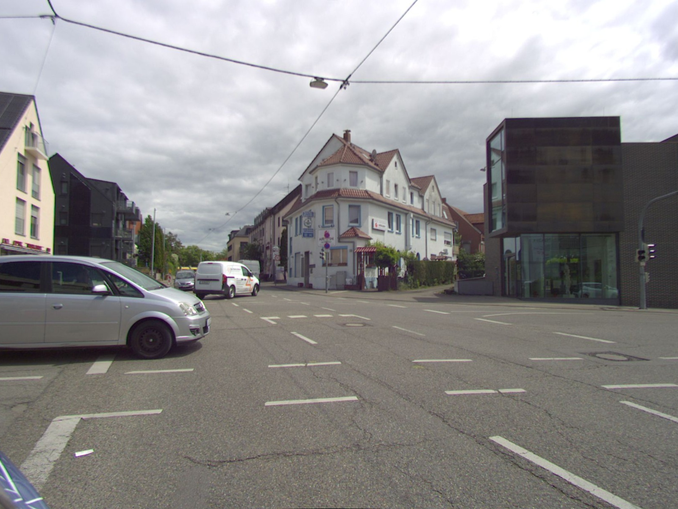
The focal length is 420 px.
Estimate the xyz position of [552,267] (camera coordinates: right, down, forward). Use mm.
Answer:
(25957, 1566, 51536)

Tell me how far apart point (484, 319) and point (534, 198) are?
1287cm

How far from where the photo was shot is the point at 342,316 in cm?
1232

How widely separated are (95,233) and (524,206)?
124 feet

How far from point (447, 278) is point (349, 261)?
11564 millimetres

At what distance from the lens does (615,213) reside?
22.7 meters

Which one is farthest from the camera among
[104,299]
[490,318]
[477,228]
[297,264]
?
[477,228]

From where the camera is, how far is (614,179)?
2269cm

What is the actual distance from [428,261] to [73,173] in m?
34.7

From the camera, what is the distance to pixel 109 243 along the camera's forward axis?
1601 inches

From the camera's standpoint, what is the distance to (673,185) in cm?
2306

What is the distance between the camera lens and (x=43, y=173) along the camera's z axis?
102ft

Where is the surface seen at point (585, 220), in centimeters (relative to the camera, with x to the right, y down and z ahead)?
(1319, -176, 2273)

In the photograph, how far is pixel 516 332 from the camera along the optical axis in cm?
964

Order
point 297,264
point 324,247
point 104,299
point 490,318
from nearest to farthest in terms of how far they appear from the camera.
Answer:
1. point 104,299
2. point 490,318
3. point 324,247
4. point 297,264

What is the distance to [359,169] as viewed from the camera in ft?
116

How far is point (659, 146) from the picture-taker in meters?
23.2

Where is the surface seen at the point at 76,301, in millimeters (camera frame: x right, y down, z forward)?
(-3907, 682, 6259)

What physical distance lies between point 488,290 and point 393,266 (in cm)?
691

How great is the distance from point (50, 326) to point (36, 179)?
3000cm

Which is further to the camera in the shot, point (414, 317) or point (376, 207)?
point (376, 207)

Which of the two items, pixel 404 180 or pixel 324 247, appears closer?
pixel 324 247

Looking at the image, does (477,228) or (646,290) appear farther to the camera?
(477,228)
